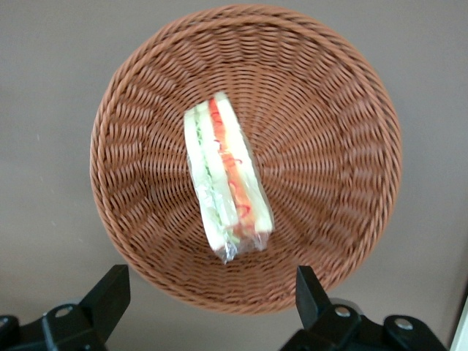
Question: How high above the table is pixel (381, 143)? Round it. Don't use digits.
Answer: Five centimetres

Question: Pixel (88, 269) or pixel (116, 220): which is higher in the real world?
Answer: Pixel (116, 220)

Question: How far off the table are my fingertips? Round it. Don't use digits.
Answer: Sixteen centimetres

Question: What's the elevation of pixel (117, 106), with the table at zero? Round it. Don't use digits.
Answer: Five centimetres

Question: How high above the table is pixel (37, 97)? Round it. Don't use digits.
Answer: Zero centimetres

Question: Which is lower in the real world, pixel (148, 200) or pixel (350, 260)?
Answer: Pixel (148, 200)

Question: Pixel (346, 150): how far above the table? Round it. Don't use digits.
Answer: Two centimetres

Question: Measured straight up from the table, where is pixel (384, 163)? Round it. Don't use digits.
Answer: Five centimetres

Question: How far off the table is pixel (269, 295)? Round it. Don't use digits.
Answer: Four centimetres

